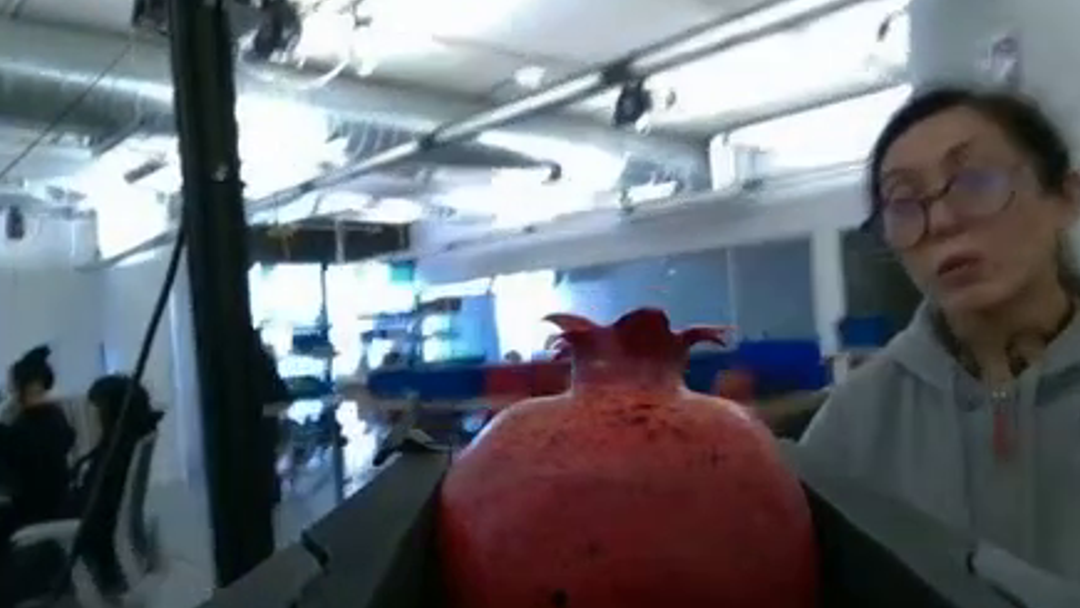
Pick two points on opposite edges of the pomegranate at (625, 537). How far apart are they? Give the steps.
Real size: about 3.9 cm
Edges: (435, 537), (813, 537)
Size in pixels = 813 - 435 = 378 px
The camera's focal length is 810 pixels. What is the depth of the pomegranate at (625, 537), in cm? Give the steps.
Distance from the camera = focal length * real size / size in pixels = 810 * 3.9 / 378 = 8.4 cm
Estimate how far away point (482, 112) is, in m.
4.834
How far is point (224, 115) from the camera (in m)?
0.557
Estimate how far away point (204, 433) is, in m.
0.558
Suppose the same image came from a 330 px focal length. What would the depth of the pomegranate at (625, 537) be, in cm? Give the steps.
Distance from the camera = focal length * real size / size in pixels = 330 * 3.9 / 378 = 3.4 cm
